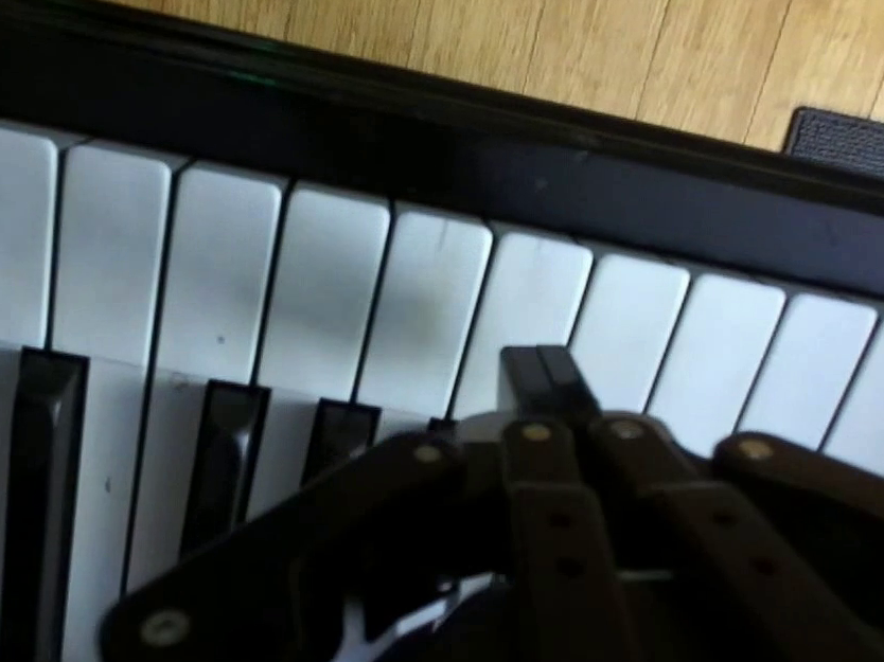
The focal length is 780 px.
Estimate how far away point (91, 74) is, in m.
0.175
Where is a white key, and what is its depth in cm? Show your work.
Pixel: (735, 307)
Edge pixels: (669, 345), (754, 378)
Span in the image = √((754 - 669)² + (378 - 345)²) = 91 px
Actual span ≈ 2.3 cm
Distance = focal length × actual span / span in the image = 780 × 2.3 / 91 = 19.7 cm
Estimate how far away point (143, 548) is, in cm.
19.7
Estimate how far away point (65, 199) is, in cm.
16.7
